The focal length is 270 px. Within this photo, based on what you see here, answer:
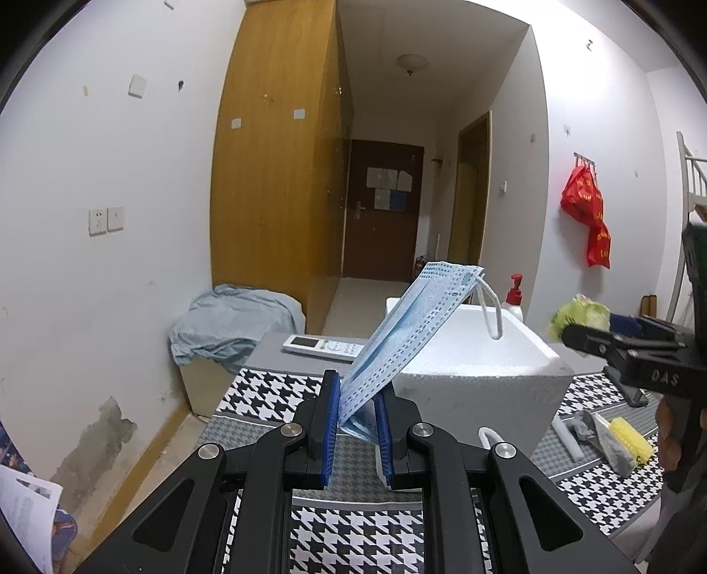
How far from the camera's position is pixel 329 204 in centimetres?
208.9

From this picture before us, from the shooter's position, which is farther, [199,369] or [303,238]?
[303,238]

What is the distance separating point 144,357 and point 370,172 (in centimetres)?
356.5

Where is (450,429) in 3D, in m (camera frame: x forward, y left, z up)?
(0.204, -0.080, -0.104)

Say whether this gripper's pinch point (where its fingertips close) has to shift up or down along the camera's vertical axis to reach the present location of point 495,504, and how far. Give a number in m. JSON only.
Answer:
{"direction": "down", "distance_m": 0.019}

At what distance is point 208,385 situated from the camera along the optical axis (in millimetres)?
1084

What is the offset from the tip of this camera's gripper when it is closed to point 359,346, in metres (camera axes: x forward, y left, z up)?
(0.395, -0.008, -0.042)

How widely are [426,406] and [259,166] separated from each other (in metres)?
1.44

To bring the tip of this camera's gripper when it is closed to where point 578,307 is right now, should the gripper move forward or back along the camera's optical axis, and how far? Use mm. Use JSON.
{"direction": "forward", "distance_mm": 25}

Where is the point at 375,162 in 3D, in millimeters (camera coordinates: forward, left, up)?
(3466, -278, 2058)

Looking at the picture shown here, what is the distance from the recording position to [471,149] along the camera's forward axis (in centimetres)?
231.3

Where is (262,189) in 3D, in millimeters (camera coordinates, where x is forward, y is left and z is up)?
(1279, 490, 620)

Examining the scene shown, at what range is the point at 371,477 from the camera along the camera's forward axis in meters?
0.26

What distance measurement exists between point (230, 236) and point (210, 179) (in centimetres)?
36.6

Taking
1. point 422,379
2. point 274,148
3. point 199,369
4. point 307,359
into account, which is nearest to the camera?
point 422,379

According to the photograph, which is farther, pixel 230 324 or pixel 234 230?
pixel 234 230

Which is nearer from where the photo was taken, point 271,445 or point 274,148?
point 271,445

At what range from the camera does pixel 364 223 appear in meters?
3.77

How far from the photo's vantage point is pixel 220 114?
3.645 ft

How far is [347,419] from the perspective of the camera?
100 millimetres

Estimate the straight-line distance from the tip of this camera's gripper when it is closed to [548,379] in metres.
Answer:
0.17

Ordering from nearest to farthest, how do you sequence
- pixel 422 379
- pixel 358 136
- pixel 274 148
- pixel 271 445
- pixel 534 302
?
pixel 271 445, pixel 422 379, pixel 274 148, pixel 534 302, pixel 358 136

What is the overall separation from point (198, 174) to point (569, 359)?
169.2 cm

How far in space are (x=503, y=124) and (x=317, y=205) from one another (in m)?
1.54

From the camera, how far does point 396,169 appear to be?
3.49 m

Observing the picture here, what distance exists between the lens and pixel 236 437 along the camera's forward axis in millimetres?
297

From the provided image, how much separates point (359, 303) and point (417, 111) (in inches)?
113.88
